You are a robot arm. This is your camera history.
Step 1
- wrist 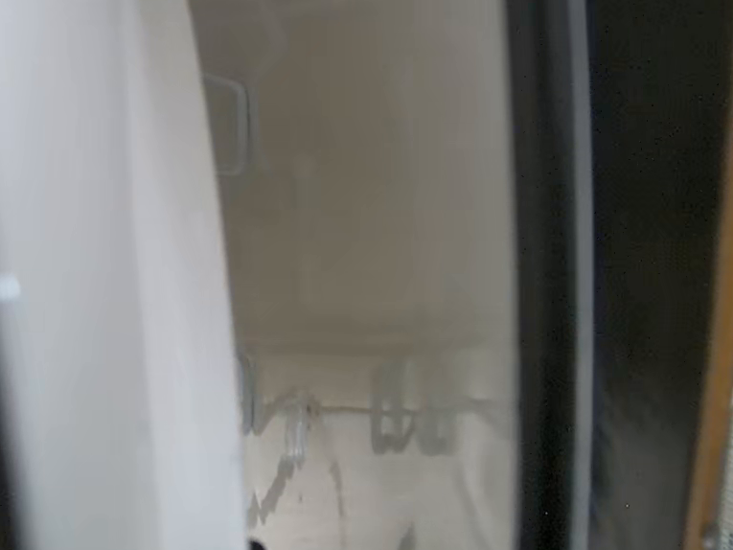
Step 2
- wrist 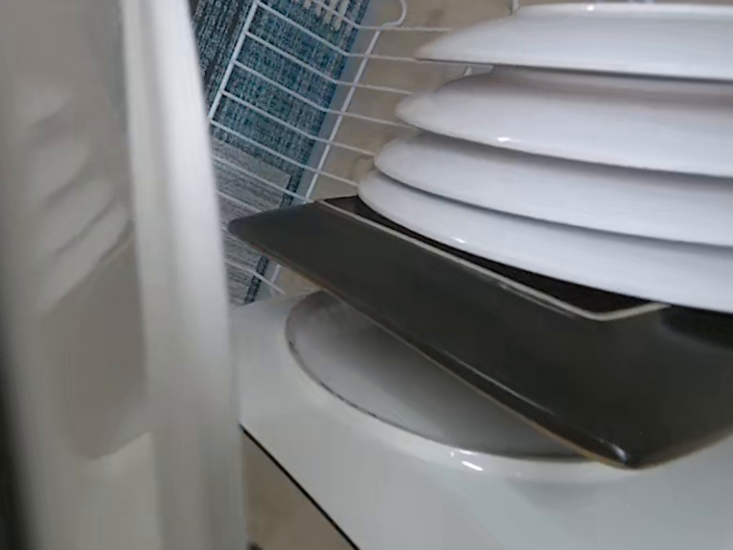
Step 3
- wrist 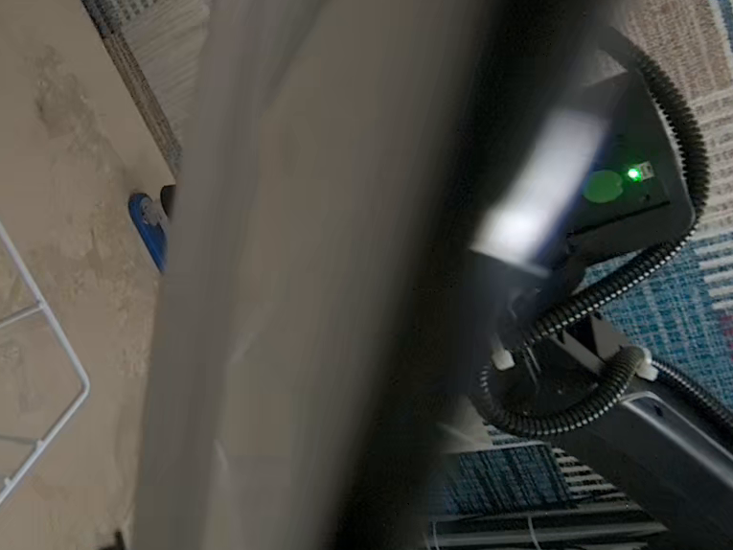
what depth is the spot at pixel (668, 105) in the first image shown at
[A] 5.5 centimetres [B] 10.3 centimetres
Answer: B
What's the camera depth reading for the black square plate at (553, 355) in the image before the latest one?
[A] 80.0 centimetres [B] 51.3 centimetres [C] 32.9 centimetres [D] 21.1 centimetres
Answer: D
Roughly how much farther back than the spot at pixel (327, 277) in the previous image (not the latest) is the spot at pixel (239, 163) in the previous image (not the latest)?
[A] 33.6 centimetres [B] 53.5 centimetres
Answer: A
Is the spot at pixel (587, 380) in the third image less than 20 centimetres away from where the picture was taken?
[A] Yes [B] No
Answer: B
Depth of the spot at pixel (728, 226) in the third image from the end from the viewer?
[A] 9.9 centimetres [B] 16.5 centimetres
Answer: A
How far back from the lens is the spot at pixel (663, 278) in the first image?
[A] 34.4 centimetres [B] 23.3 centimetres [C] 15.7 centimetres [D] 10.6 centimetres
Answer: D
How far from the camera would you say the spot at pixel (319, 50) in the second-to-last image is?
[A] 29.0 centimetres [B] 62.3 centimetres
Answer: B
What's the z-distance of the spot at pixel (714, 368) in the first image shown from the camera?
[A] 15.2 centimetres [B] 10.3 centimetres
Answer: B
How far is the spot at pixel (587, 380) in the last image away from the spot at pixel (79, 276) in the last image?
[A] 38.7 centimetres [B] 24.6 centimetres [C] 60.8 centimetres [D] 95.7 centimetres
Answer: A
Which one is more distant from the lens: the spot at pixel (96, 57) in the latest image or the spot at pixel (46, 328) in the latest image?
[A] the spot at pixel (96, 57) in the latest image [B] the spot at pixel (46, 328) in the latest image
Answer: A
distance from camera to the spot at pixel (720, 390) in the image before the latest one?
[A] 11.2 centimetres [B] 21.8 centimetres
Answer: B
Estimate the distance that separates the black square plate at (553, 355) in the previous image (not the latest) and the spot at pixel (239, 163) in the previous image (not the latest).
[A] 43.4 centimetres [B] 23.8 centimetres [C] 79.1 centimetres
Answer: A
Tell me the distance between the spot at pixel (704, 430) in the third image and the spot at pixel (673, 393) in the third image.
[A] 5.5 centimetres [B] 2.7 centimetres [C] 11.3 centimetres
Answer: B
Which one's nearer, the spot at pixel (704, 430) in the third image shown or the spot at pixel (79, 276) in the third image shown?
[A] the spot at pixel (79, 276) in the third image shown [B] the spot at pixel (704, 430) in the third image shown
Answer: B
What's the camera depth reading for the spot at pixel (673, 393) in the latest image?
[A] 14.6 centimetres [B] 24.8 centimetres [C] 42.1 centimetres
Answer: C
